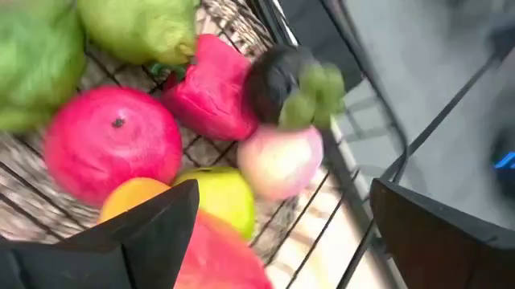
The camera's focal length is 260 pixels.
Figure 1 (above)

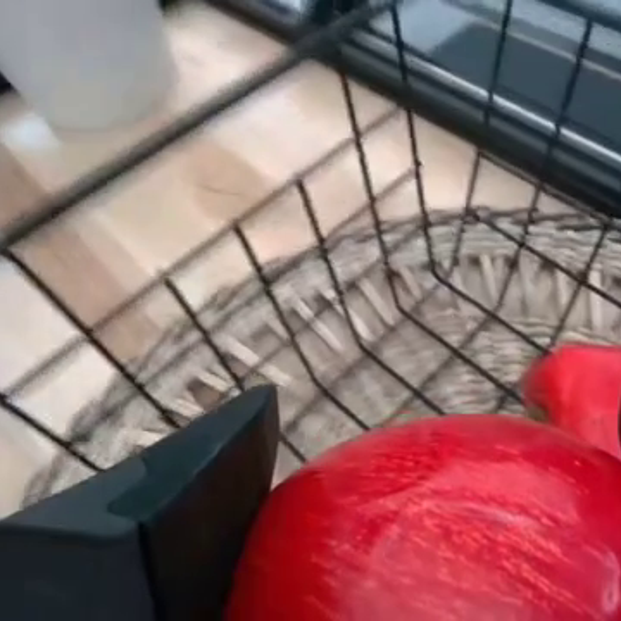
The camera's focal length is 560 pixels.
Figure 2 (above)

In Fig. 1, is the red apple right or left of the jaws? left
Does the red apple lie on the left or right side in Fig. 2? right
